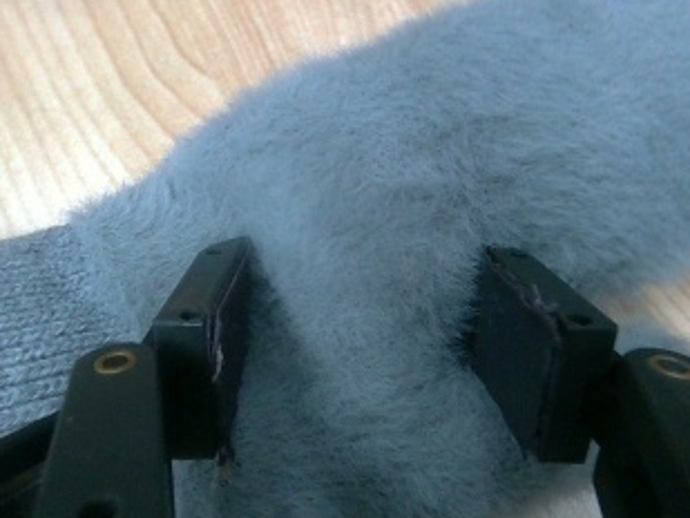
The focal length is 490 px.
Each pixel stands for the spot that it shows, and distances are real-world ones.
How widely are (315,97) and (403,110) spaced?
2.2cm

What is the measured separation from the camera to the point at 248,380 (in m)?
0.094

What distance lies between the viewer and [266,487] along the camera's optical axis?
0.089m

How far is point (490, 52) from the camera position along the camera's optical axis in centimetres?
12.4

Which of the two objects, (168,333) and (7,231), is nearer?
(168,333)

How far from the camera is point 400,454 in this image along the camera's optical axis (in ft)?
0.300

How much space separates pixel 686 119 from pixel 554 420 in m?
0.084

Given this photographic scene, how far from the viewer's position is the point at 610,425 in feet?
0.227

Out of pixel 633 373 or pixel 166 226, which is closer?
pixel 633 373

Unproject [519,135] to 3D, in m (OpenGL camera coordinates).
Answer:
(0.039, 0.028, -0.113)

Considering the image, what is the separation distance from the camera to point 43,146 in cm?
13.2

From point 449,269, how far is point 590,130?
4.9cm

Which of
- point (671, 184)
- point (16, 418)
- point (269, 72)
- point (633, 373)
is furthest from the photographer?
point (269, 72)

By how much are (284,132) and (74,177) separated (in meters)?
0.062

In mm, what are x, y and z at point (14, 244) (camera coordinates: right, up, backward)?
(-78, 3, -108)

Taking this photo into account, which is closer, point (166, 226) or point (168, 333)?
point (168, 333)

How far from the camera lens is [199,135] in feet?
0.387

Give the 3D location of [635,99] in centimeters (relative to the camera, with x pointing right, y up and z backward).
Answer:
(6.8, 3.8, -11.9)

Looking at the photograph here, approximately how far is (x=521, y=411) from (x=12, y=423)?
9.2 centimetres

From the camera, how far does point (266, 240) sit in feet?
0.346

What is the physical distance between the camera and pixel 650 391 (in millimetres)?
64

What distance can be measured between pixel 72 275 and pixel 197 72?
7.1 centimetres

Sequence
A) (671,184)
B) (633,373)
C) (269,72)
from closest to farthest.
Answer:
(633,373) < (671,184) < (269,72)
